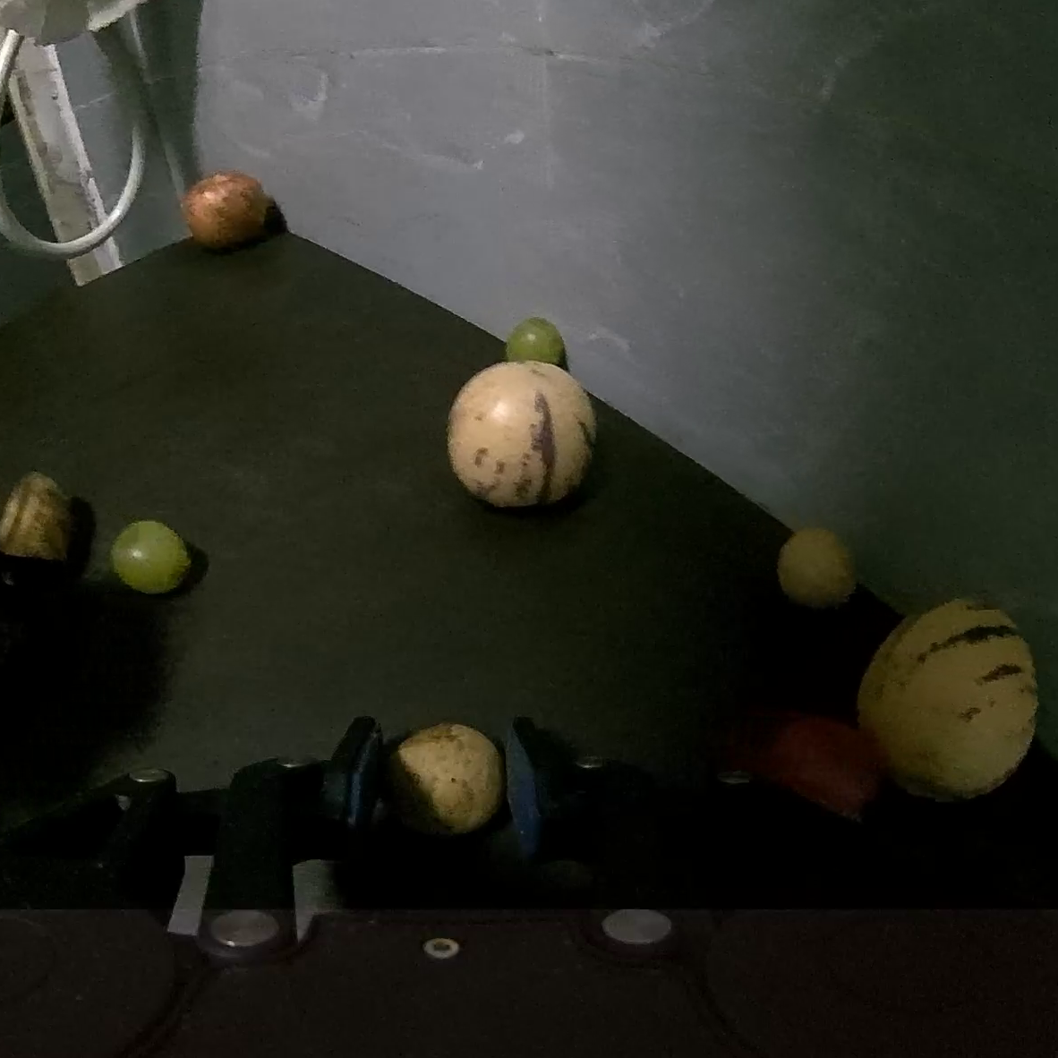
Q: In the camera image, which way does the gripper travel when it goes straight from the smooth green fruit seen at [148, 552] over to the striped yellow melon seen at [949, 686]: left or right?
A: right
Q: From the camera's view, does putting your hand on the right side of the smooth green fruit seen at [148, 552] and pushing move the smooth green fruit seen at [148, 552] toward the striped yellow melon seen at [949, 686]?
A: no
Q: Turn the image a quarter turn anticlockwise: which of the tan round fruit seen at [521, 423] or the striped yellow melon seen at [949, 686] is then nearer the right-hand edge?
A: the striped yellow melon
Q: A rangefinder aimed at the striped yellow melon seen at [949, 686] accidentally measured the tan round fruit seen at [521, 423] instead. Is the resulting reading for the striped yellow melon seen at [949, 686] too low or too high?
A: too high
Q: Moving straight from the camera at a steady speed, which of the striped yellow melon seen at [949, 686] or the tan round fruit seen at [521, 423] would be reached later?
A: the tan round fruit
